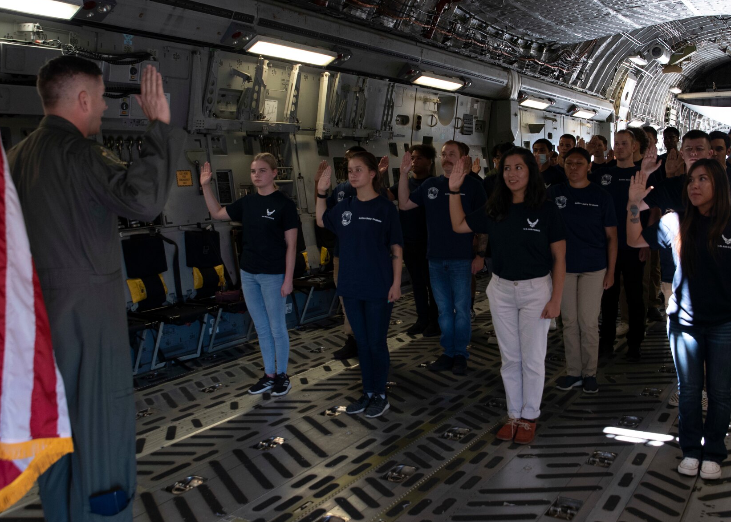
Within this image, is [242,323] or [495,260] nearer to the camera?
[495,260]

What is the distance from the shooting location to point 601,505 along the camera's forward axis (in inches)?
140

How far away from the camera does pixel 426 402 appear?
17.3 feet

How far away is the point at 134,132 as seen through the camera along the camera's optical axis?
6.70 meters

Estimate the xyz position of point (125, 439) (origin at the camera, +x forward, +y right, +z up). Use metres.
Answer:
(2.67, -1.00, -0.74)

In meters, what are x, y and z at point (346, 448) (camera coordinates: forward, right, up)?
(4.44, -0.13, -1.29)

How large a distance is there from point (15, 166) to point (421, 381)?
158 inches

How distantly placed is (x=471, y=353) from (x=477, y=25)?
6.60 meters

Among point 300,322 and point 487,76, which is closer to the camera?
point 300,322

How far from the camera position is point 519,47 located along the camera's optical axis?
12747 millimetres

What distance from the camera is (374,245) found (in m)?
4.88

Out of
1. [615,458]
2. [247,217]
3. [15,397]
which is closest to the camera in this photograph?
[15,397]

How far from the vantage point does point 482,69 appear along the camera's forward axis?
36.7 ft

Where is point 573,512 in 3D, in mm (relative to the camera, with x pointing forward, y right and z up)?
(3490, 1108, -1346)

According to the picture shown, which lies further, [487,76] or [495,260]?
[487,76]

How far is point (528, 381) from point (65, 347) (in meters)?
2.99

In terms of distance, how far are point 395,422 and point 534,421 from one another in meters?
1.02

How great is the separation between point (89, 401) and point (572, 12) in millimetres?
9070

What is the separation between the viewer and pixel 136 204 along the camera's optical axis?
248 cm

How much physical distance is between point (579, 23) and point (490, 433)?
25.4 feet

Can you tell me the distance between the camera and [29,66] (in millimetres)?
5467

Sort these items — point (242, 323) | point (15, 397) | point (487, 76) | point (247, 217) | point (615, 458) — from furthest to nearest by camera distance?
point (487, 76), point (242, 323), point (247, 217), point (615, 458), point (15, 397)

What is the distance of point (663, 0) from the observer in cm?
865
